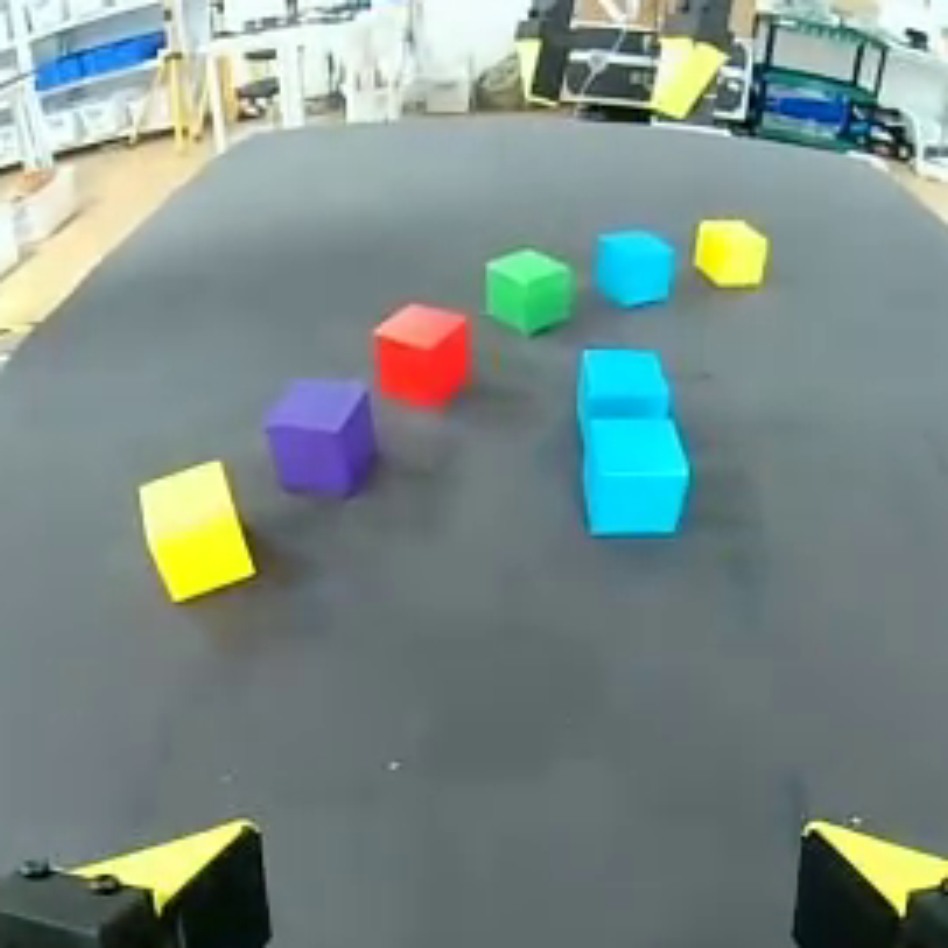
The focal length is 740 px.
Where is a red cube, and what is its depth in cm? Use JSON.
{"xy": [421, 348], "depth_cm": 28.2}
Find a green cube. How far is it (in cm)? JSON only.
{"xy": [529, 288], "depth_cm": 33.0}
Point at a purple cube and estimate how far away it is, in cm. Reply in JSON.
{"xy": [320, 425], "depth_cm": 24.3}
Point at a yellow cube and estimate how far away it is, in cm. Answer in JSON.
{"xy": [197, 540], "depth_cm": 21.3}
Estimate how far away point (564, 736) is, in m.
0.20
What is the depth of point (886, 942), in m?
0.07
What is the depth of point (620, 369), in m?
0.28
